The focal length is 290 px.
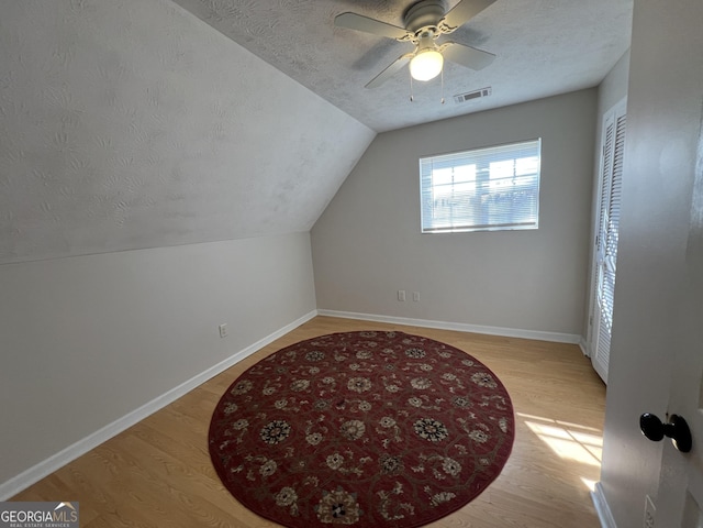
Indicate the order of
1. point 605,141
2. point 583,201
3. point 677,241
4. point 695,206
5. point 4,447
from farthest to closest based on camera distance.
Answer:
point 583,201, point 605,141, point 4,447, point 677,241, point 695,206

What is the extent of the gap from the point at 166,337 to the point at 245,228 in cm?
125

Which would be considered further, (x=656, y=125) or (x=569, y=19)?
(x=569, y=19)

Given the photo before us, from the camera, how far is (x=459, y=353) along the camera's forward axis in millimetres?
2861

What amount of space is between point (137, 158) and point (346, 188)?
2.46 meters

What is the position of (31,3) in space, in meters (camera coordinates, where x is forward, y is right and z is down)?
(1.08, -1.19, -0.97)

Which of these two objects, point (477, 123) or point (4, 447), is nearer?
point (4, 447)

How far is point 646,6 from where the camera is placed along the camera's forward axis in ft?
3.11

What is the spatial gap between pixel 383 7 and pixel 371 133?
6.52 ft

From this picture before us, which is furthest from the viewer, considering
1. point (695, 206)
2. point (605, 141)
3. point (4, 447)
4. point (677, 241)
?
point (605, 141)

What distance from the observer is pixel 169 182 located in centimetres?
200

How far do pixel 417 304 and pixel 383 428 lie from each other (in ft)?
6.32

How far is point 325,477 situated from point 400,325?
2.36 m

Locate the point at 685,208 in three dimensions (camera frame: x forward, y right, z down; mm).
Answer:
(730, 847, -141)

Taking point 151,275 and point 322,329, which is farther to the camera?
point 322,329

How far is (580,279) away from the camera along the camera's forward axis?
9.27 feet

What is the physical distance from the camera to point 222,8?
4.62 feet

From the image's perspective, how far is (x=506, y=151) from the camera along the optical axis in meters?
2.97

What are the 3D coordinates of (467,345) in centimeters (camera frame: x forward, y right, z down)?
(304, 122, 86)

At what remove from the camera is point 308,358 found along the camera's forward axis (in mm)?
2965

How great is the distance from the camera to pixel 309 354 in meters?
3.04

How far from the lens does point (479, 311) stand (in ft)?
10.9

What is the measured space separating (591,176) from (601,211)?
18.7 inches
